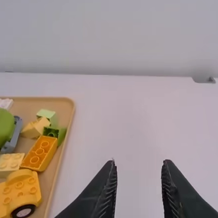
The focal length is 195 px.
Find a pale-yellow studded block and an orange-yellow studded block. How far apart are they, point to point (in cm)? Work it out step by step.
Pale-yellow studded block: at (7, 162), depth ~ 30.3 cm
Orange-yellow studded block: at (40, 154), depth ~ 32.7 cm
Offset across the image ~ 4.1 cm
Depth offset = 32.7 - 30.3 = 2.4 cm
Total distance = sqrt(offset across the image**2 + depth offset**2) = sqrt(4.1**2 + 2.4**2) = 4.8 cm
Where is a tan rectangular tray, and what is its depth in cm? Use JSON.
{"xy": [68, 109], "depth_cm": 43.6}
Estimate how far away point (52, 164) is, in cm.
32.7
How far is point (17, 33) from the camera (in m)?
0.51
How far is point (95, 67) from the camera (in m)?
0.58
